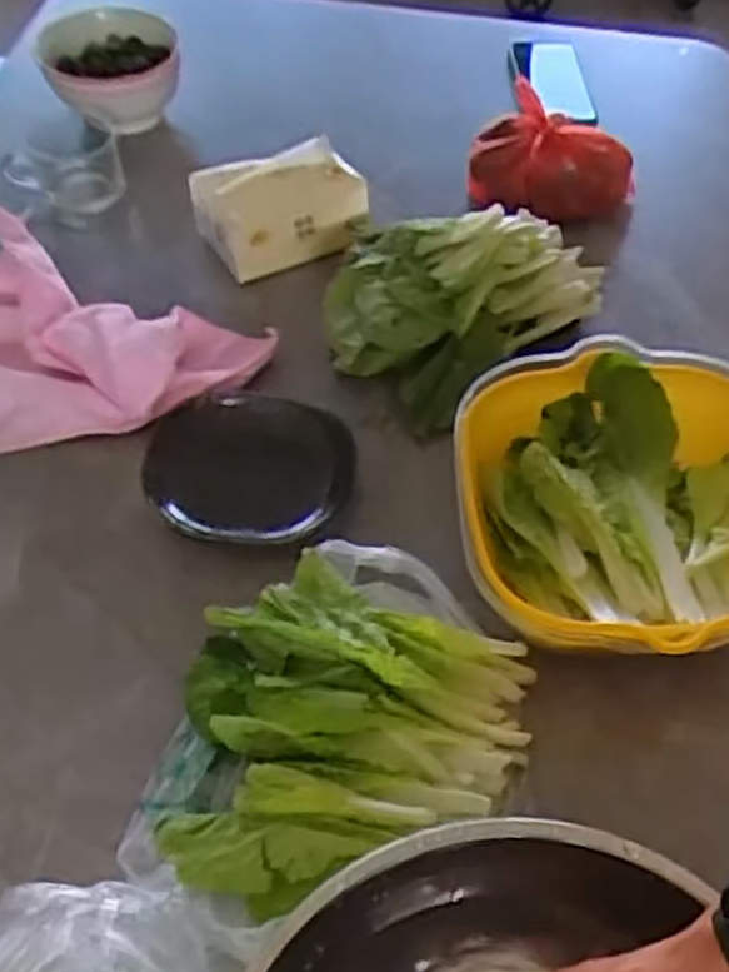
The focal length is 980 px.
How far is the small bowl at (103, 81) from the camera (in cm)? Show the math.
Opposite edges: (37, 63), (180, 63)
Real size ≈ 13.6 cm
Apparent size = 180 - 37 = 143 px
Distance = focal length · real size / apparent size = 980 · 13.6 / 143 = 93.2 cm
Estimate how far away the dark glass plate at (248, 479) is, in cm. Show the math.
Opposite edges: (140, 471), (356, 471)
Real size ≈ 15.9 cm
Apparent size = 356 - 140 = 216 px
Distance = focal length · real size / apparent size = 980 · 15.9 / 216 = 72.1 cm
